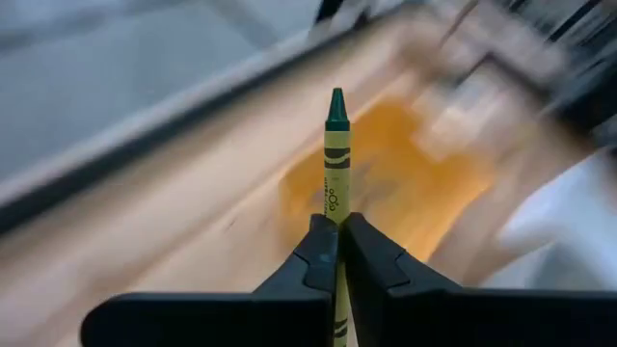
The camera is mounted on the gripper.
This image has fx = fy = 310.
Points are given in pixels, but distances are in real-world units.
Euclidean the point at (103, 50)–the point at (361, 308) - 166.8 centimeters
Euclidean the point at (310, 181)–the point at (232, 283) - 12.1 centimeters
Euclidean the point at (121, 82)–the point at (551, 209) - 148.4 centimeters
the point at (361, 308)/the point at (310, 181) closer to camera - the point at (361, 308)
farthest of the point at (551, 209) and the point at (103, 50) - the point at (103, 50)
